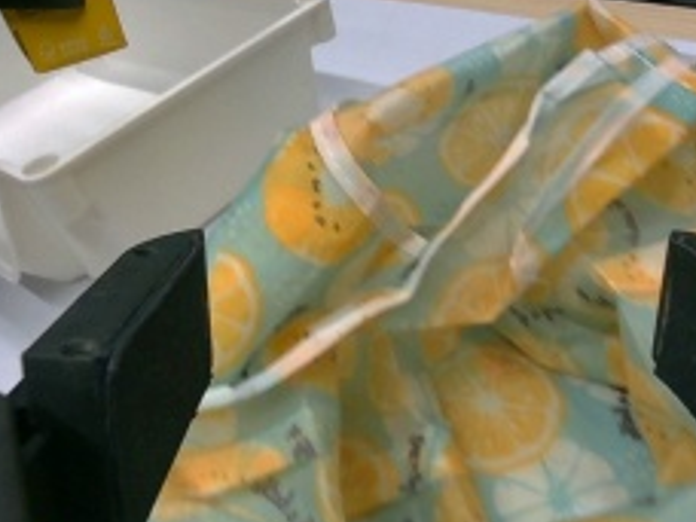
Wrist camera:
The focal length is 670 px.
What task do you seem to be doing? I seem to be reaching to grasp or handle a piece of soft, patterned material.
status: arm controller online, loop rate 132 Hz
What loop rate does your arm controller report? 132 Hz
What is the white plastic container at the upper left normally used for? It is normally used for holding or storing items.
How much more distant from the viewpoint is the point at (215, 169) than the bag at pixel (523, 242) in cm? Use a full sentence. With the bag at pixel (523, 242) set to zero depth, the point at (215, 169) sits at 14.4 cm.
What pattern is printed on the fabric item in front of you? Orange citrus slices
